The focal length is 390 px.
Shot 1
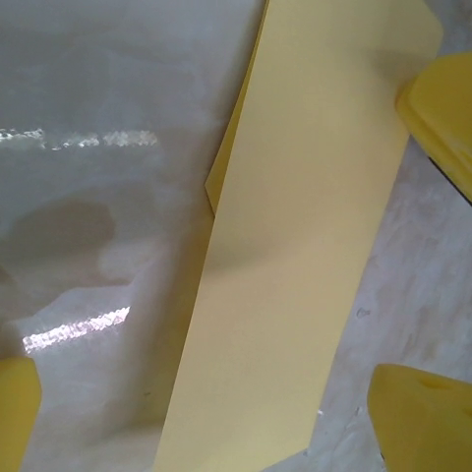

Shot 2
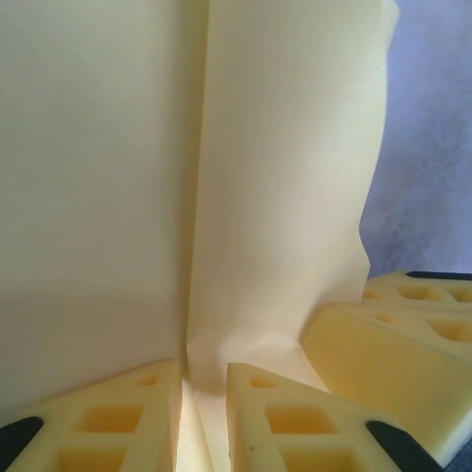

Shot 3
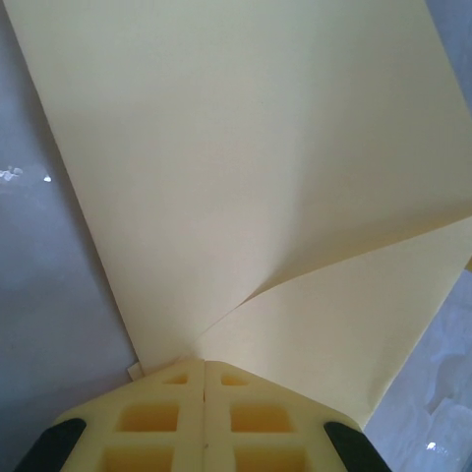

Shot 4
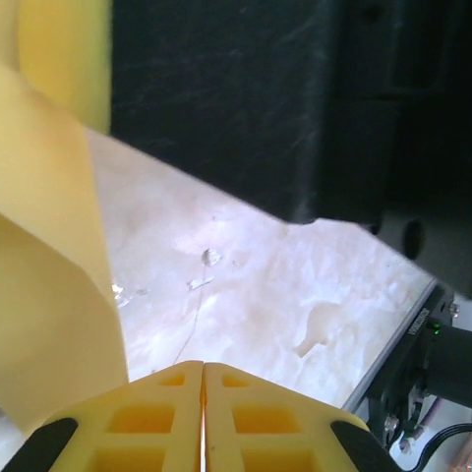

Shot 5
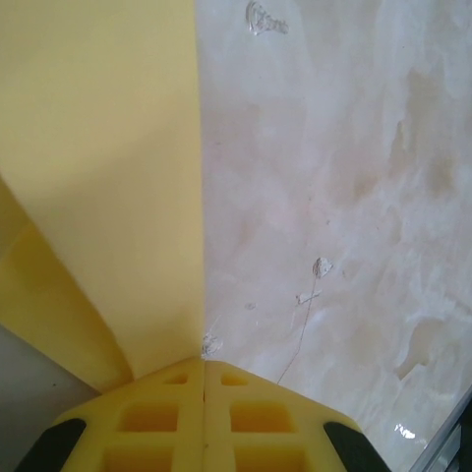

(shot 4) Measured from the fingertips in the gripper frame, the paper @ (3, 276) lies 47 mm left, 25 mm up and 8 mm forward.
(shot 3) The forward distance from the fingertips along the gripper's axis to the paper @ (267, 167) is 30 mm.
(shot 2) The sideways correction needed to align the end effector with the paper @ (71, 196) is 23 mm left.
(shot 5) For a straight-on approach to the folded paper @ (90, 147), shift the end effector 20 mm left and 57 mm up.
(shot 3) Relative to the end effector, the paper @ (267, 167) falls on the right.
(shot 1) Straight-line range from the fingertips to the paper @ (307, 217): 79 mm.
